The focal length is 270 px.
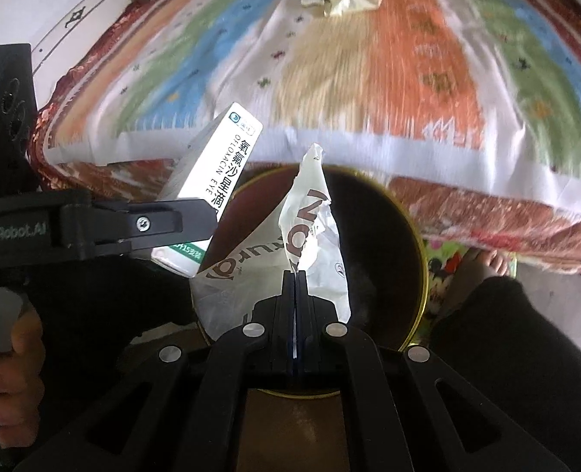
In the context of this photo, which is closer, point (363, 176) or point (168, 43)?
point (363, 176)

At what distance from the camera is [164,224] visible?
0.095 m

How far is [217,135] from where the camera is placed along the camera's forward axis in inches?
5.02

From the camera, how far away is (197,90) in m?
0.297

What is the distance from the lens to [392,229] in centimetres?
27.3

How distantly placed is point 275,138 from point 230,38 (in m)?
0.244

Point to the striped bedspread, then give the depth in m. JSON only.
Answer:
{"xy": [423, 71], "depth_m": 0.220}

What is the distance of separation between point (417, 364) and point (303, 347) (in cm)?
3.5

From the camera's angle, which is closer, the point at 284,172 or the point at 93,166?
the point at 284,172

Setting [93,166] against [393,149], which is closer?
[393,149]

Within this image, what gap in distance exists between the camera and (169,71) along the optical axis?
352 millimetres

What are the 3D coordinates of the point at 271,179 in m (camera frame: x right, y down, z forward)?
(-0.022, -0.064, 0.299)

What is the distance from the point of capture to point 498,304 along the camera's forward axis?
0.718 ft

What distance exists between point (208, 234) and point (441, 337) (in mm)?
318

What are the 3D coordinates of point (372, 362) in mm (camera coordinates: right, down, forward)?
(23, 36, 66)

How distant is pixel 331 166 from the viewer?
0.269m

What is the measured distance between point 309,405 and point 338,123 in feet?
1.023

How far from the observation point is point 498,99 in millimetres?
189

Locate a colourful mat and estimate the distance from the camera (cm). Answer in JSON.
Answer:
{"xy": [450, 266], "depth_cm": 43.9}
